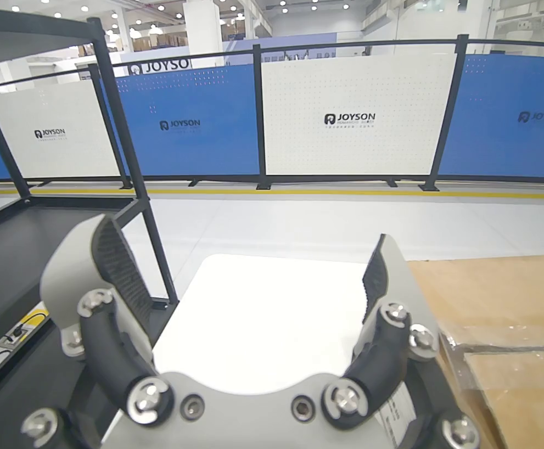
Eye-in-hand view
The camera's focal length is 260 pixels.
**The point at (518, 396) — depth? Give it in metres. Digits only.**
0.165

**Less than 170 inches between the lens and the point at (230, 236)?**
yes

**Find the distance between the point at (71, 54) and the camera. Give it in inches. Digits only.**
117.6

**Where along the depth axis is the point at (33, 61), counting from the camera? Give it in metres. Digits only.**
2.813

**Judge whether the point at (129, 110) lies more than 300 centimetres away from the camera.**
no

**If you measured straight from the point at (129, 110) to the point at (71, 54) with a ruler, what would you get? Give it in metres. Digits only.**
1.821

